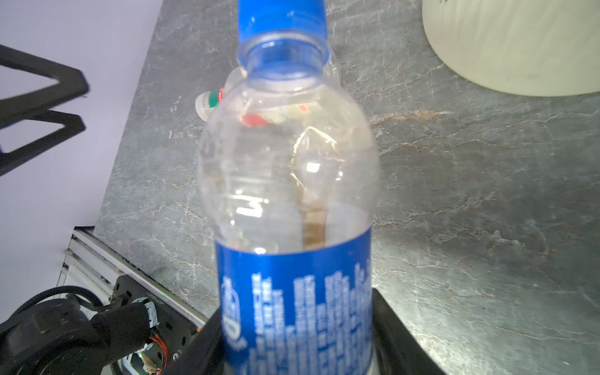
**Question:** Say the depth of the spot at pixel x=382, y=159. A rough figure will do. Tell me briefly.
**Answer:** Roughly 23 centimeters.

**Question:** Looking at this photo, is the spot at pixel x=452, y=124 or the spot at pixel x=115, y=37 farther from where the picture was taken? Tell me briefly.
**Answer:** My answer is the spot at pixel x=115, y=37.

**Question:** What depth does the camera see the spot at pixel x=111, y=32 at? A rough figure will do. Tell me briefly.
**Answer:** I'd estimate 44 centimeters.

